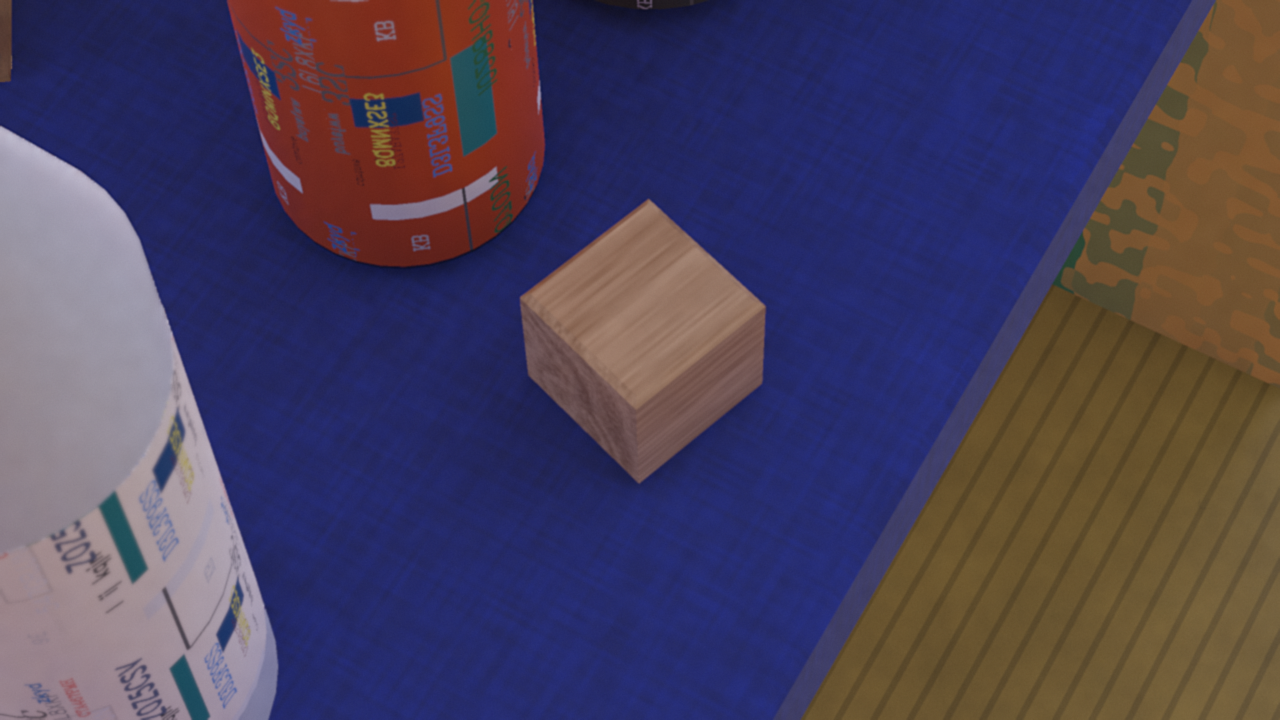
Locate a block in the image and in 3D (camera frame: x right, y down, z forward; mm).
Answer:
(643, 339), at (1, -4, 458)

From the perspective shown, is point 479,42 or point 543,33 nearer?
point 479,42

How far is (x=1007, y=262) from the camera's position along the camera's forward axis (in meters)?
0.500

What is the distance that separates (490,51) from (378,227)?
0.158 feet

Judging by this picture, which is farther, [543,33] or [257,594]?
[543,33]

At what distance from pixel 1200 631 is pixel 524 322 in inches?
37.58

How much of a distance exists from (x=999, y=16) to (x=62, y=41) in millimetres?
188

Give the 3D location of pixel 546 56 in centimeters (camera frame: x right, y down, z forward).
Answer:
(-1.9, -6.0, 52.6)

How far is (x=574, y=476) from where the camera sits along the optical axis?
0.479 meters

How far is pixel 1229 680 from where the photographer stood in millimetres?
1348

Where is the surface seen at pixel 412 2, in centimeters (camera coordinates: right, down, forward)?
(-3.7, -5.8, 42.9)

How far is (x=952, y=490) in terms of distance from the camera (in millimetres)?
1404

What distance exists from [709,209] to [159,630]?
15.7cm

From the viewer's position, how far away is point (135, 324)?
13.74 inches

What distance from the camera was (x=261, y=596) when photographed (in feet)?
1.537

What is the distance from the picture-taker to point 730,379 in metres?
0.474

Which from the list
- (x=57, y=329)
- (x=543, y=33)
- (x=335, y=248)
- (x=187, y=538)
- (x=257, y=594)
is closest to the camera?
(x=57, y=329)

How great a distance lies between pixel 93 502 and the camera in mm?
357
